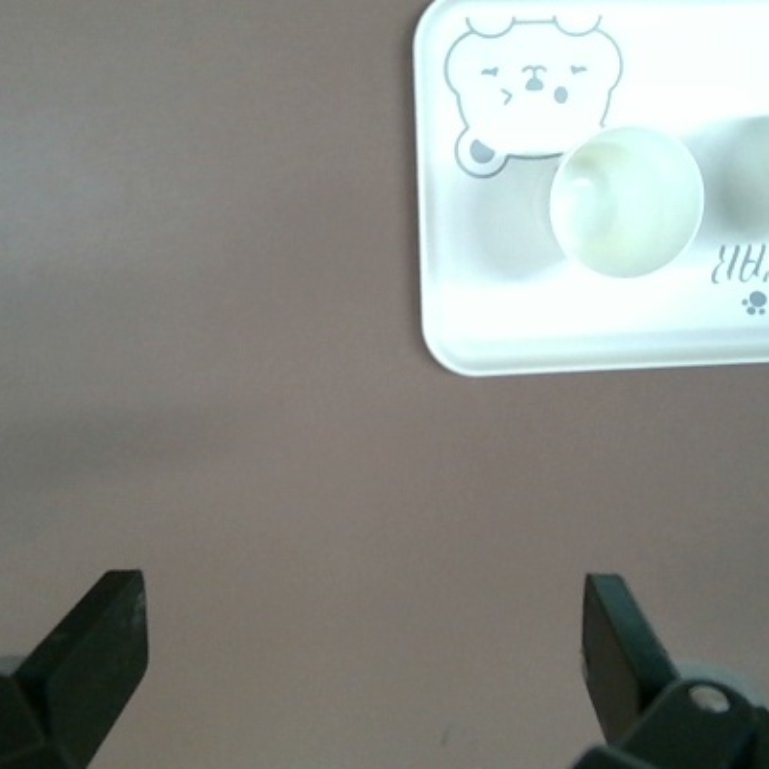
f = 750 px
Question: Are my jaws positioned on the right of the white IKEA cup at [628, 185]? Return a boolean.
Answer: false

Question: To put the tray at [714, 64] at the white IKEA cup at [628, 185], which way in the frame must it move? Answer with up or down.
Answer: down

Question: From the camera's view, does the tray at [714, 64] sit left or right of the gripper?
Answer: right

